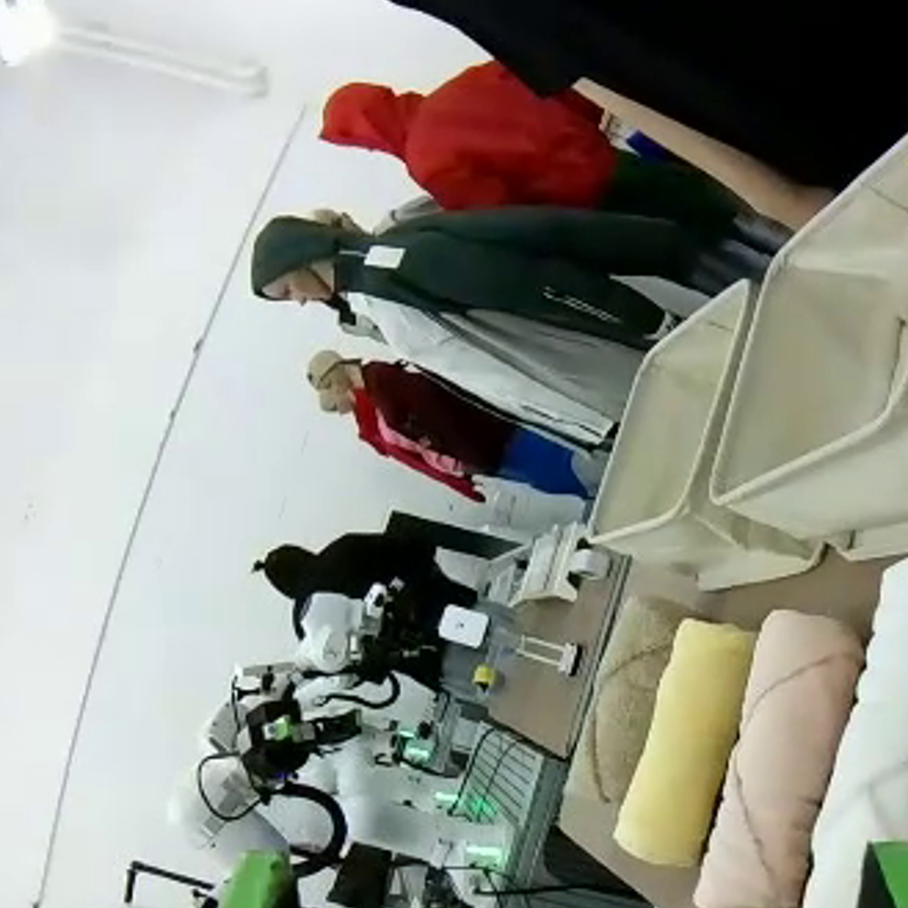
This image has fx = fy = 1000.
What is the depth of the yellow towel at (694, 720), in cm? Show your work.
Real size ≈ 20.7 cm
Opposite edges: (651, 862), (723, 628)
Size in the image = √((723 − 651)² + (862 − 628)²) = 245 px
Depth = focal length × real size / size in the image = 1000 × 20.7 / 245 = 84.5 cm
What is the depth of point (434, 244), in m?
2.054
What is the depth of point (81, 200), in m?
4.379
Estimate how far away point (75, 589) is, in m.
4.307
